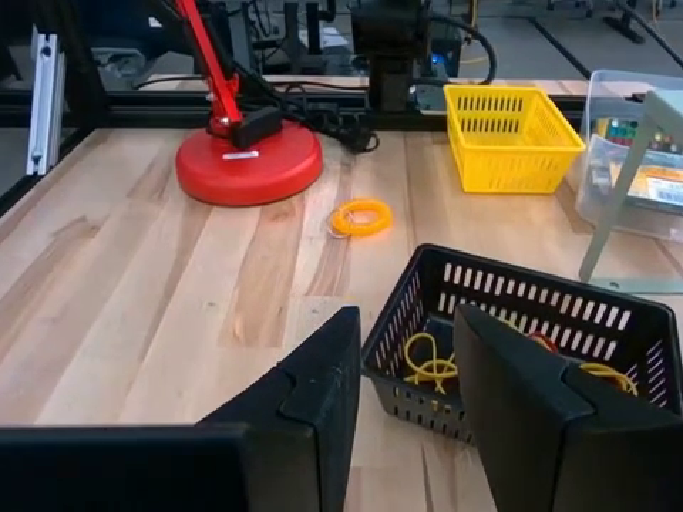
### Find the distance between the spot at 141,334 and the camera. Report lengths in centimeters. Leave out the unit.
32.2

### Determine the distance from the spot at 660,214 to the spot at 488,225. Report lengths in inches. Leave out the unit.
5.7

